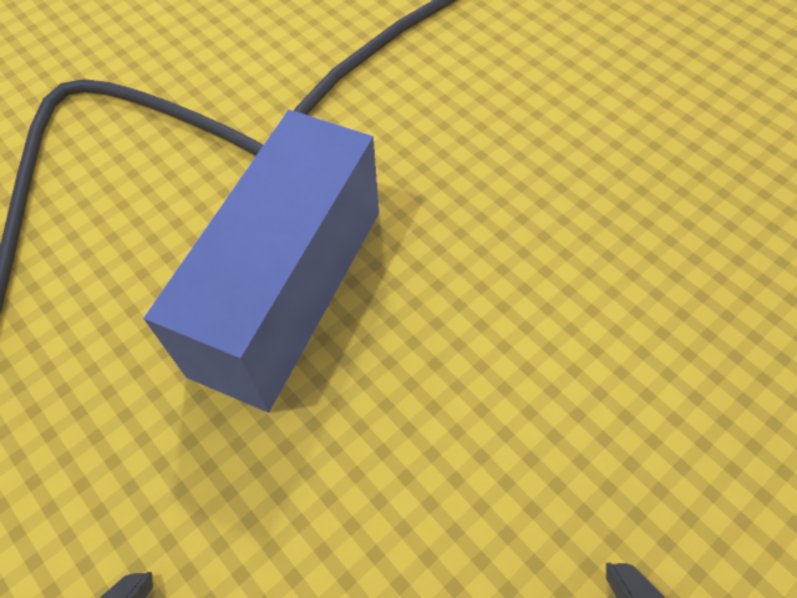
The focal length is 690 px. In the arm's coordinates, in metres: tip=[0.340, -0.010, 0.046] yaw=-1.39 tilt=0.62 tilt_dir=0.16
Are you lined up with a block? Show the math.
Block: at (270, 261)
Going straight down, the gripper lands at: (378, 576)
Gap right in the image ≈ -0.024 m
Gap up in the image ≈ 0.067 m
Image right, in the arm's axes = (cos(yaw), sin(yaw)) = (cos(-1.39), sin(-1.39)) = (0.180, -0.984)
Image up, in the arm's axes = (-sin(yaw), cos(yaw)) = (0.984, 0.180)
Move = gap right × image right + gap up × image up = -0.024 × (0.180, -0.984) + 0.067 × (0.984, 0.180) = (0.062, 0.036) m
Target = tip + move = (0.340, -0.010) + (0.062, 0.036) = (0.402, 0.026) m
Length of the move = √(0.062² + 0.036²) = 0.072 m
Lined up (within 0.02 m)? 0.072 ≥ 0.02, so no
